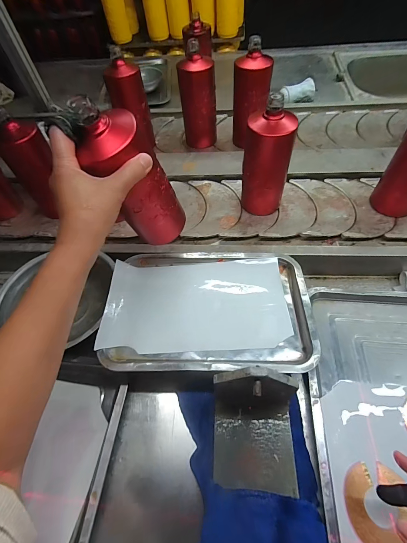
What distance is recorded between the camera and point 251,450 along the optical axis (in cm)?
34.2

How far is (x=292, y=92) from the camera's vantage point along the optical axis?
32.20 inches

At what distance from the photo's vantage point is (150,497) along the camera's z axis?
34.9 cm

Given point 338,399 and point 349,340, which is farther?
point 349,340

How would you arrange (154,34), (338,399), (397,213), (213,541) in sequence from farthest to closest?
(154,34), (397,213), (338,399), (213,541)

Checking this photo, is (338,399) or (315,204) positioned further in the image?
(315,204)

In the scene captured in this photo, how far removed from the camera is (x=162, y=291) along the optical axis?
0.440m

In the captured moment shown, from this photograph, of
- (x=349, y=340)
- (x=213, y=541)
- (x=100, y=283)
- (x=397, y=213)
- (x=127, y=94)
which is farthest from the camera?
(x=127, y=94)

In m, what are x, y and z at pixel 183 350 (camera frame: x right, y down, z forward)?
(-0.029, 0.114, 0.390)

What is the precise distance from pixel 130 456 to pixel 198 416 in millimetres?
100

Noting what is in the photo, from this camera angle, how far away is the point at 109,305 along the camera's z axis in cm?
40.9

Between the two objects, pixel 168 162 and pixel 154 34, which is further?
pixel 154 34

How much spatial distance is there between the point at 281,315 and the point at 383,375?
168 millimetres

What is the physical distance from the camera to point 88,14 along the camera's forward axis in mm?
1305

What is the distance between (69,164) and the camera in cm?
27.5

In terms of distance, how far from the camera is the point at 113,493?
1.093 ft

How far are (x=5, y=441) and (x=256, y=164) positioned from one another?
495mm

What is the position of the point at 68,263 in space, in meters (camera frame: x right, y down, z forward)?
(-0.132, -0.008, 0.266)

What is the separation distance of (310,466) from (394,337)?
23.6cm

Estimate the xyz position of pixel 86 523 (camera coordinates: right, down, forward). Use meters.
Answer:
(-0.131, 0.282, 0.306)

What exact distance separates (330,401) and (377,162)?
1.746ft

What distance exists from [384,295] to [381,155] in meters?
0.359

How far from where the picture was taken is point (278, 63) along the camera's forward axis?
0.964 m
